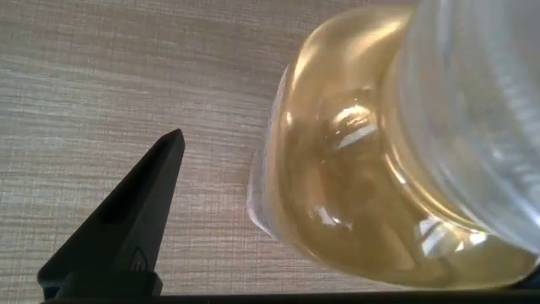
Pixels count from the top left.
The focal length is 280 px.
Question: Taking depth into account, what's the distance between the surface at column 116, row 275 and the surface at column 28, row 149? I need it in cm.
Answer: Roughly 16.0 cm.

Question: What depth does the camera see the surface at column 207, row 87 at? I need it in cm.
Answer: 20.2 cm from the camera.

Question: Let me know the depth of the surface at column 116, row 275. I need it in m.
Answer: Roughly 0.062 m from the viewpoint.

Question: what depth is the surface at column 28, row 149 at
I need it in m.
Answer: Depth: 0.170 m.

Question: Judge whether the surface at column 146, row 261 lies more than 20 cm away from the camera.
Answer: Nope

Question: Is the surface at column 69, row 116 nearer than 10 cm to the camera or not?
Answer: Nope

